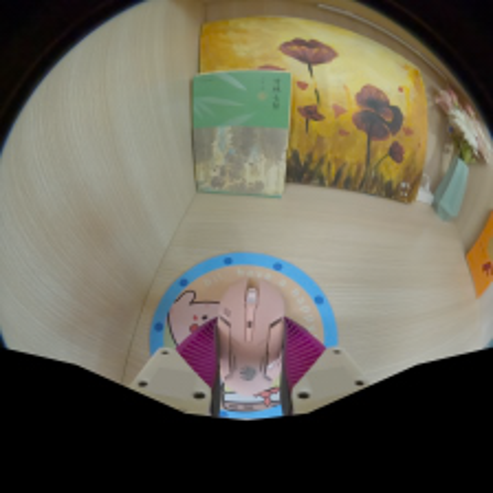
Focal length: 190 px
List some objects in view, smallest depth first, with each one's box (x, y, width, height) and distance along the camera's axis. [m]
round blue mouse pad: [150, 253, 189, 165], 0.232 m
green book: [194, 70, 97, 126], 0.266 m

